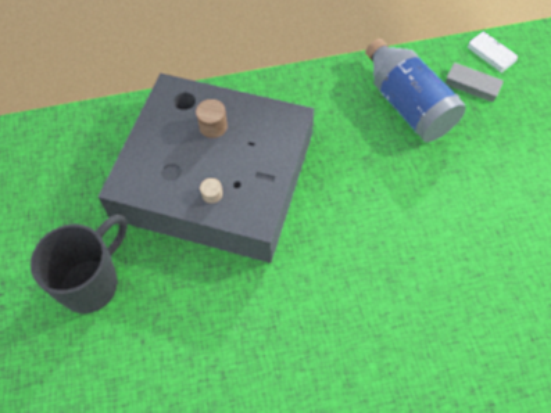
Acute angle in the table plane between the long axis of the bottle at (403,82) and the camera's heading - 30 degrees
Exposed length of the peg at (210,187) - 0.016 m
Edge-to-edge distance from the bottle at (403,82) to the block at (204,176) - 0.104 m
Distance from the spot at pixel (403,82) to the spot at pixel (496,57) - 0.176 m
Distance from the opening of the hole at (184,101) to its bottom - 0.027 m
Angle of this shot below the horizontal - 62 degrees
